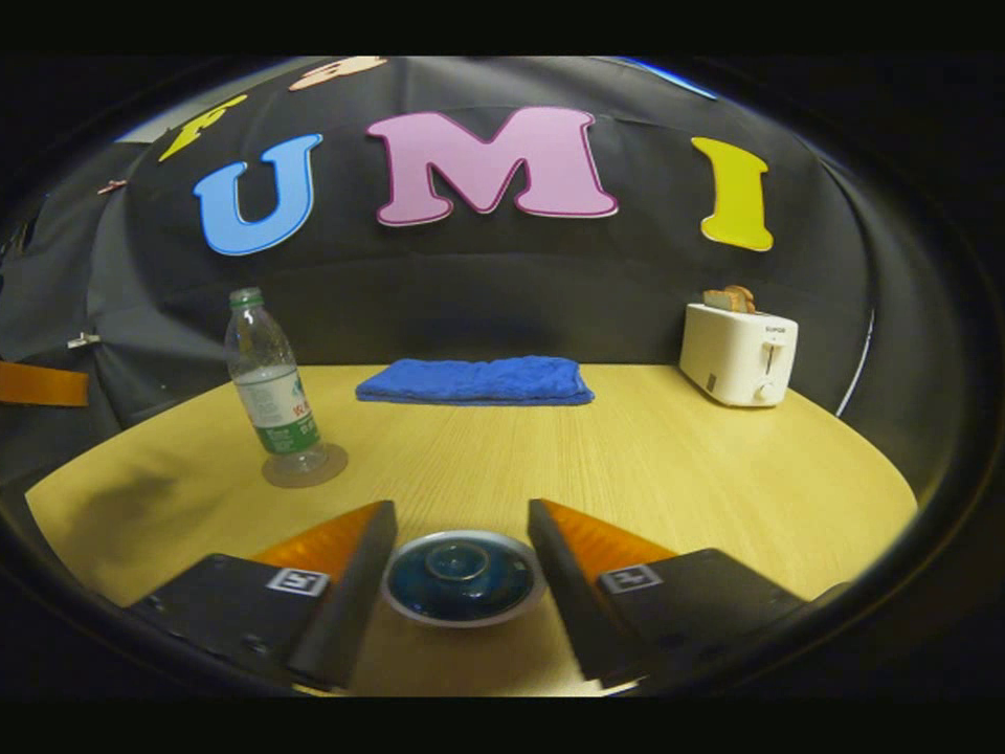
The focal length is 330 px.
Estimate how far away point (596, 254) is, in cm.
50.5
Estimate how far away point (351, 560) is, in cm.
9.2
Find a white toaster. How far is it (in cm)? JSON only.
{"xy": [738, 347], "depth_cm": 34.6}
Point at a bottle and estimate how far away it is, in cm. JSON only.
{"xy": [260, 357], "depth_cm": 27.0}
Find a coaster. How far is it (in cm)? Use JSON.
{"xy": [287, 480], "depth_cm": 31.7}
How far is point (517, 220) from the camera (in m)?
0.497
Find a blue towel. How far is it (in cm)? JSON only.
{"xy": [534, 380], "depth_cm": 53.7}
